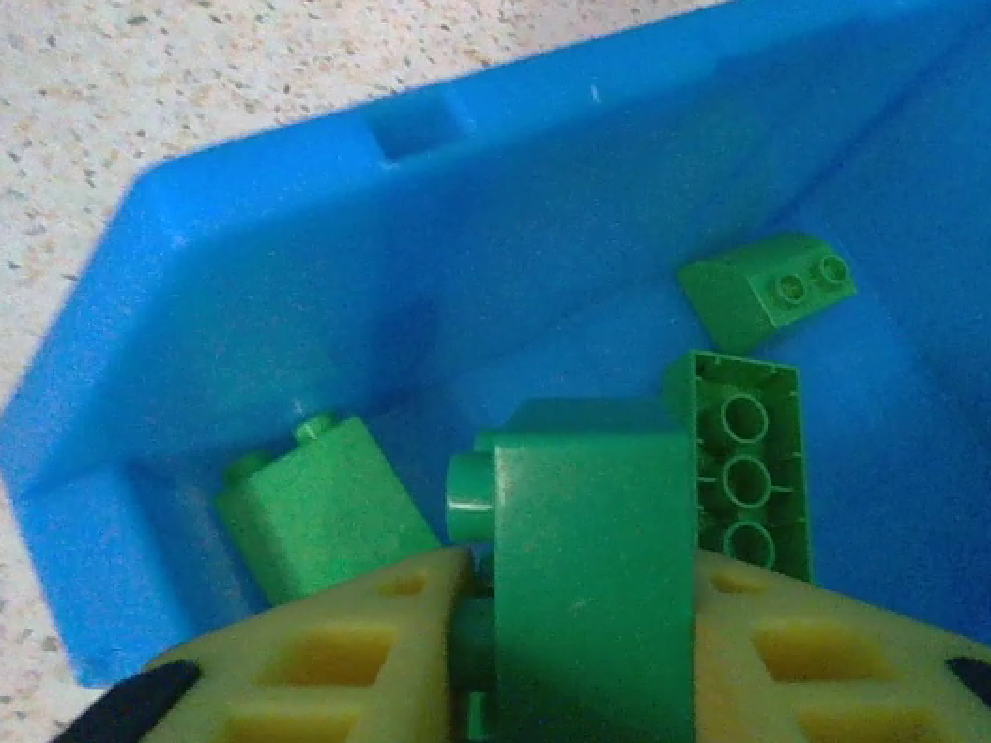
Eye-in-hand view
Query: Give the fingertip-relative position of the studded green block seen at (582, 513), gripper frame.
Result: Right 0.1 centimetres / up 2.5 centimetres / back 1.5 centimetres
